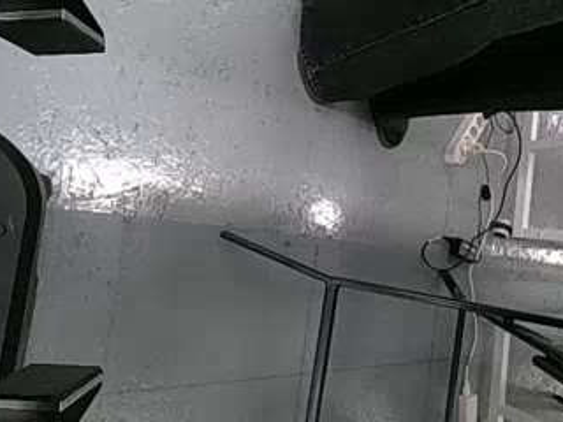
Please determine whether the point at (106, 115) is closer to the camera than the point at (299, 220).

Yes

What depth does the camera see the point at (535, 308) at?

1.291 m

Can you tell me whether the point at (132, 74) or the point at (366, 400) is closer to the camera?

The point at (132, 74)

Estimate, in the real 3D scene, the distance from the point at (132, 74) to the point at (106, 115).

0.084 m

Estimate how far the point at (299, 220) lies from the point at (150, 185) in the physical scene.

0.313 m

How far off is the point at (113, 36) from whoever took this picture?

0.639 m

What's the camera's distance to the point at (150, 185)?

0.676 m

